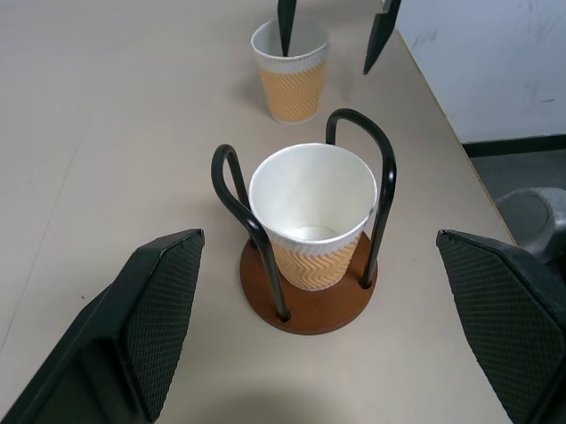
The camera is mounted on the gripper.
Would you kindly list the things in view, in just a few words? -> Two paper cups, a holder, gripper fingers, a table.
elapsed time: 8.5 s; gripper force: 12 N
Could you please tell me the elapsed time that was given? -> The elapsed time given was 8.5 s.
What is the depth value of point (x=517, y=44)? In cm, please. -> approx. 83.7 cm
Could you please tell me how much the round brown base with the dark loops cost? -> Can't tell from the photo.
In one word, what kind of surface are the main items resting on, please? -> Table
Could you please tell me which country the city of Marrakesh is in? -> Marrakesh is in Morocco.
